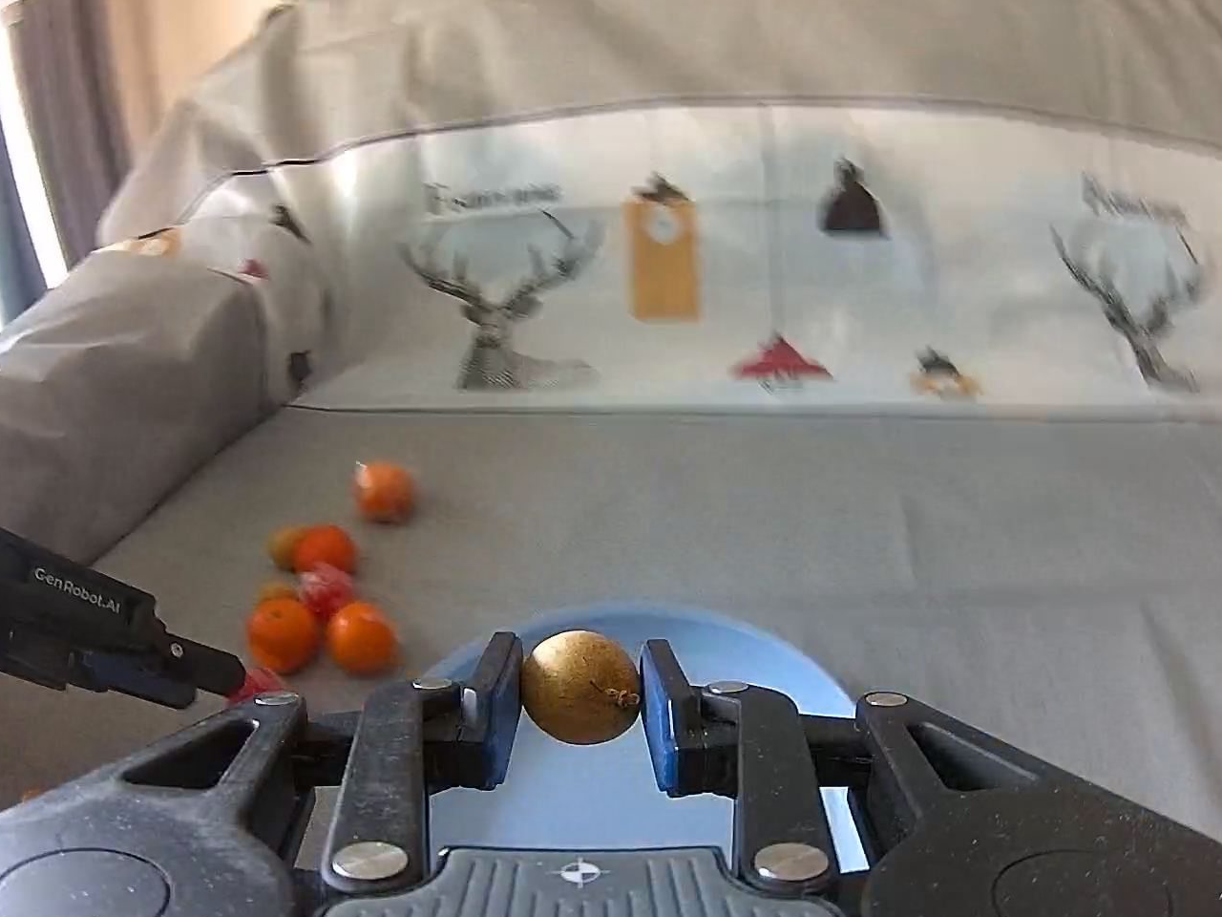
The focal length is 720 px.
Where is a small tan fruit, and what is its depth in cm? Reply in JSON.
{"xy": [580, 688], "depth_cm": 12.5}
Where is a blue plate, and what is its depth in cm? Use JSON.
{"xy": [565, 796], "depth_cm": 26.6}
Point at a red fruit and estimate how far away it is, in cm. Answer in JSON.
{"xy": [326, 588], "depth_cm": 36.0}
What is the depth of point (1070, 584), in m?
0.32
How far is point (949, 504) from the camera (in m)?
0.39
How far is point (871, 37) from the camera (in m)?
0.49
